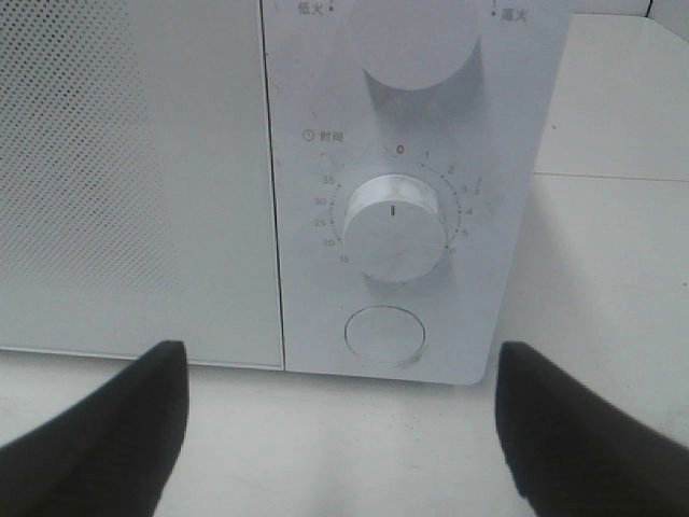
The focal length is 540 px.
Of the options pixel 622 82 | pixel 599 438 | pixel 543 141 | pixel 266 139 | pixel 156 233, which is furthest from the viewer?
pixel 622 82

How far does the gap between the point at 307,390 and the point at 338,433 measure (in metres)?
0.029

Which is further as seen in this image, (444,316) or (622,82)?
(622,82)

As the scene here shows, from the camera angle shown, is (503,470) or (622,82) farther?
(622,82)

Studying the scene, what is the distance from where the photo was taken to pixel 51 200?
216 mm

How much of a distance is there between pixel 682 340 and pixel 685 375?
0.091 feet

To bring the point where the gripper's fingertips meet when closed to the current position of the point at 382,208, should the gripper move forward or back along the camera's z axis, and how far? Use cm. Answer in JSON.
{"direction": "forward", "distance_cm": 6.3}

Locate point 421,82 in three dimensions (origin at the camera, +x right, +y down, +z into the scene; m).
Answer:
(0.023, -0.046, 0.159)

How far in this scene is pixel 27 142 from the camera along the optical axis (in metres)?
0.202

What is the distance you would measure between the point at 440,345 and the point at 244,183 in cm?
11.2

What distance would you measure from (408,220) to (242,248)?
7.3 cm

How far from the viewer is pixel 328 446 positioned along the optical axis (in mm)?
245

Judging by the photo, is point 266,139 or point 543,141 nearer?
point 266,139

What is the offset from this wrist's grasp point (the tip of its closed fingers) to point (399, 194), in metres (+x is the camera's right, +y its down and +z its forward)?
(0.019, -0.046, 0.064)

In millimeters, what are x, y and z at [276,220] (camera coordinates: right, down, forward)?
(-27, -7, 211)

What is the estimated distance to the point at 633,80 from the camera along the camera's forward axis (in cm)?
67.0

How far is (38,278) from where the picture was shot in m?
0.240

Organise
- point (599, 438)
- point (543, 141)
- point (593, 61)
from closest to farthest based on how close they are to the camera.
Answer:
point (599, 438) < point (543, 141) < point (593, 61)

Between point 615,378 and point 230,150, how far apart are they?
22.8cm

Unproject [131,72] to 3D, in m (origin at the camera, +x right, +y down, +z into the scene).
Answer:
(-0.072, -0.056, 0.183)

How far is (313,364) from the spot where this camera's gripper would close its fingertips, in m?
0.139

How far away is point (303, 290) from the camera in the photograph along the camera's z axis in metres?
0.230

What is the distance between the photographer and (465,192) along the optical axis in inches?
7.73

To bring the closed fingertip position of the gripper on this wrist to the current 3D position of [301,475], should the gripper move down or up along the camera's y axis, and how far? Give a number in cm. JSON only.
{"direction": "down", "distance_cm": 7.1}

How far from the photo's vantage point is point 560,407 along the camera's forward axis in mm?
93

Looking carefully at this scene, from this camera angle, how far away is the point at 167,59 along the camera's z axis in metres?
0.179

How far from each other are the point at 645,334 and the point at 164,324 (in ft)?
0.863
